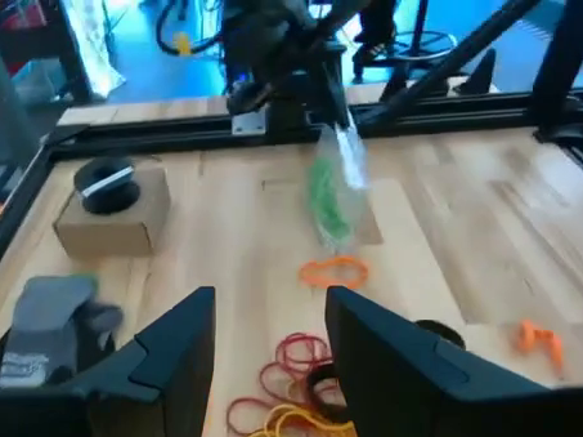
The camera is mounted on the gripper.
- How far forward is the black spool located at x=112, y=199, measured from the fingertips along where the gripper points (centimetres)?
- Approximately 34.4 centimetres.
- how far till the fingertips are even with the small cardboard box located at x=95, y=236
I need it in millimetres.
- Approximately 337 millimetres.
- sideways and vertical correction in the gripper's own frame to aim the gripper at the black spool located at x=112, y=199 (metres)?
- Left 0.147 metres / down 0.062 metres.
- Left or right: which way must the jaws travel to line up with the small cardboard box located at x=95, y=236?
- Left.
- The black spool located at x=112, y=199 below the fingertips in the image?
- No.
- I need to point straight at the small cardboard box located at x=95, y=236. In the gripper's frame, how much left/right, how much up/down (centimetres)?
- Left 16.8 centimetres / down 10.3 centimetres.
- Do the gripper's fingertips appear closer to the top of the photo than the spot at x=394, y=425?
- Yes.
